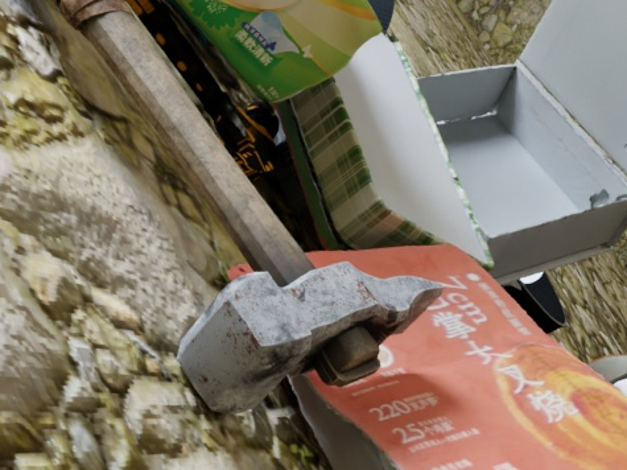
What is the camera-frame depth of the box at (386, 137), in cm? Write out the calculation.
Edge pixels: (383, 34), (482, 265)
True size across the view ≈ 14.8 cm
Size in the image = √((482 − 383)² + (265 − 34)²) = 251 px
Focal length ≈ 1210 px
Distance = focal length × true size ÷ size in the image = 1210 × 14.8 ÷ 251 = 71.3 cm
